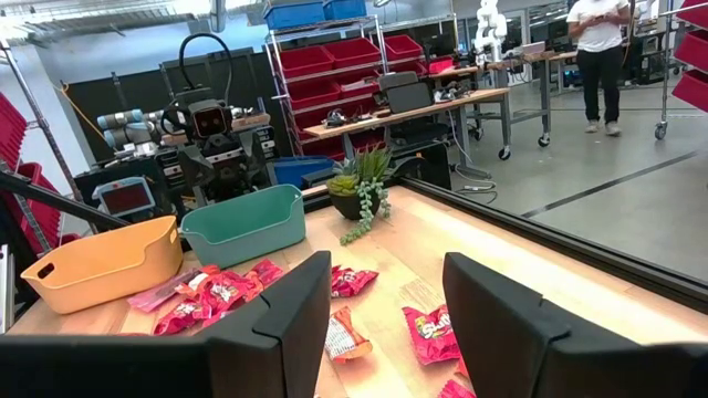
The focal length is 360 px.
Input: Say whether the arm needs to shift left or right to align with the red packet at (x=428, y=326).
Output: right
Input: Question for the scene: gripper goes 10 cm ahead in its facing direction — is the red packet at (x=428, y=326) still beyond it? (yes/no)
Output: yes
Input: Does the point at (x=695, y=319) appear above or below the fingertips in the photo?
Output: below
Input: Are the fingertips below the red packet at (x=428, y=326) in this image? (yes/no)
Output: no
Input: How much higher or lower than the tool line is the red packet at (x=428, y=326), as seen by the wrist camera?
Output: 17.2 cm down
